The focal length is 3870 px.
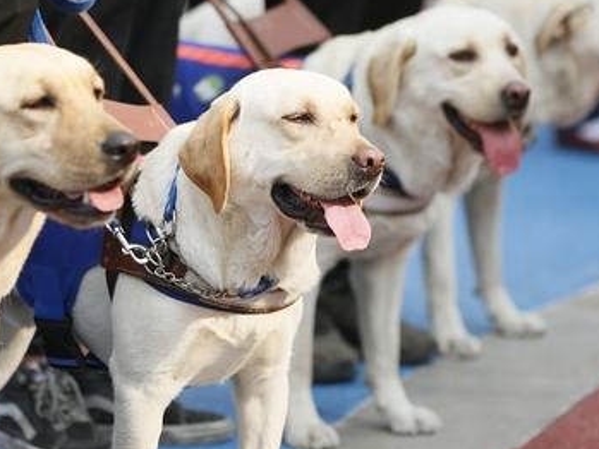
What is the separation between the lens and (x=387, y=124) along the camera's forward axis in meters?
9.49

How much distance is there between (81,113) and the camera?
6.05 meters

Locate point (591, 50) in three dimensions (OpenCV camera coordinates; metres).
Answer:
(0.88, -0.52, 11.65)

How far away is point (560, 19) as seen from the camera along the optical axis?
1155 cm

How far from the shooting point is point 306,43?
9.92 meters

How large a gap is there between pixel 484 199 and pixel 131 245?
15.0 feet

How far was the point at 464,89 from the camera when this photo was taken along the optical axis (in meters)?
9.50

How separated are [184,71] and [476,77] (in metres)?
0.93

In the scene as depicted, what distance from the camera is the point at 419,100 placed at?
953 cm

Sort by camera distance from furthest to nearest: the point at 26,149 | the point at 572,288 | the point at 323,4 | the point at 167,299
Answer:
the point at 572,288 > the point at 323,4 > the point at 167,299 > the point at 26,149

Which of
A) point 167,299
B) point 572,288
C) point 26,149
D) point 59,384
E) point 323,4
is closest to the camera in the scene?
point 26,149

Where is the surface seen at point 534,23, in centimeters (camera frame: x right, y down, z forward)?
(70, -60, 1160)

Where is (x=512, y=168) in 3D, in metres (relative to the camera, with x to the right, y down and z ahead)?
(0.53, -0.14, 9.64)

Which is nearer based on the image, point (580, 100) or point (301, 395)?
point (301, 395)

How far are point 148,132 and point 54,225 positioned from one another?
1.07 ft

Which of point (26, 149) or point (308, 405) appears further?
point (308, 405)

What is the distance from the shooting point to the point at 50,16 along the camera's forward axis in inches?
334

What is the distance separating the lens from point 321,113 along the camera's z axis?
23.5ft

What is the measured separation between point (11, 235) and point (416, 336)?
4.96m

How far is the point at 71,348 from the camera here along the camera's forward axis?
7.64m

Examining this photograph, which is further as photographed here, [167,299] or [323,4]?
[323,4]

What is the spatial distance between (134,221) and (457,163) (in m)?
2.67

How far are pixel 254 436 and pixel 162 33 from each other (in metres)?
1.82
